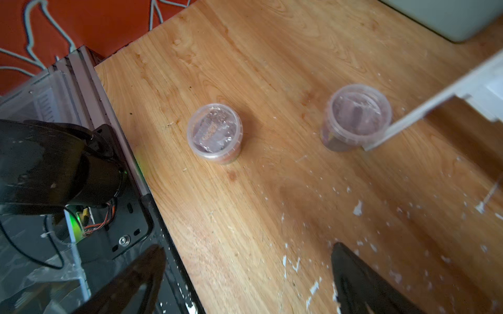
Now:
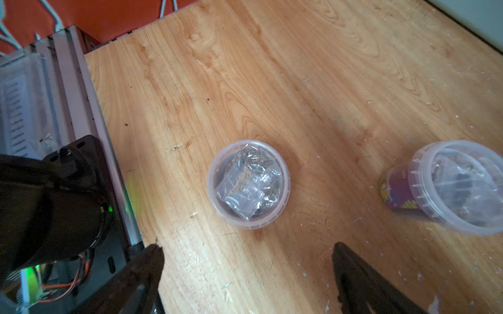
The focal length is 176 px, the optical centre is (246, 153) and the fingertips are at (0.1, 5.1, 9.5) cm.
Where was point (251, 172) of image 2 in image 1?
[216, 125]
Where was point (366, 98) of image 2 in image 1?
[310, 70]
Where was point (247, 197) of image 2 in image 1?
[214, 140]
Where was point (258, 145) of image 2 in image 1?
[220, 106]
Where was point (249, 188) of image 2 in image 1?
[215, 134]
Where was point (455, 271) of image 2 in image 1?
[374, 183]
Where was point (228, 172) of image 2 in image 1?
[201, 126]
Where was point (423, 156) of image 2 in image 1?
[331, 98]
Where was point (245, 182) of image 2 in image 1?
[212, 131]
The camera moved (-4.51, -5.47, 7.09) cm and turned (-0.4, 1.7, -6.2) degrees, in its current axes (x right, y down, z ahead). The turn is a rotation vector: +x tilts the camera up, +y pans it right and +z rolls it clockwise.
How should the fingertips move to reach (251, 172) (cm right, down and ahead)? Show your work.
In image 1: (216, 125)
Lens distortion: small
Without the rotation = (216, 125) rotated by (0.4, -1.7, 6.2) degrees = (214, 120)
Disparity in y = 120 - 172 = -52 px
Pixels from centre = 120 - 153 = -33 px
Depth = (focal length * move down - pixels from centre * move ahead) / disparity = (176 * (-5.47) - (-33) * 7.09) / (-52) = (-962.72 - (-233.97)) / (-52) = -728.75 / (-52) = 14.0 cm
Right of the camera = (x - centre x) * depth / focal length = (251 - 246) * 14.0 / 176 = 0.4 cm
Down from the camera = (y - centre y) * depth / focal length = (172 - 153) * 14.0 / 176 = 1.5 cm
Offset = (right, down, depth) - fingertips = (0.4, 1.5, 14.0) - (0.1, 5.1, 9.5) = (0.3, -3.6, 4.5) cm
Would closing now pinch that exact spot? no
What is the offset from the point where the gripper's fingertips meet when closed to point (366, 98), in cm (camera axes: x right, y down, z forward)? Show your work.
In image 1: (310, 70)
Lens distortion: small
Without the rotation = (310, 70) rotated by (0.4, -1.7, 6.2) degrees = (313, 76)
Disparity in x = 313 - 366 = -53 px
Pixels from centre = 313 - 246 = 67 px
Depth = (focal length * move right - pixels from centre * move ahead) / disparity = (176 * (-4.51) - 67 * 7.09) / (-53) = (-793.76 - 475.03) / (-53) = -1268.79 / (-53) = 23.9 cm
Right of the camera ~ 16.3 cm
Down from the camera ~ -6.9 cm
Offset = (right, down, depth) - fingertips = (16.3, -6.9, 23.9) - (0.1, 5.1, 9.5) = (16.2, -12.0, 14.4) cm
Would closing now pinch that exact spot? no
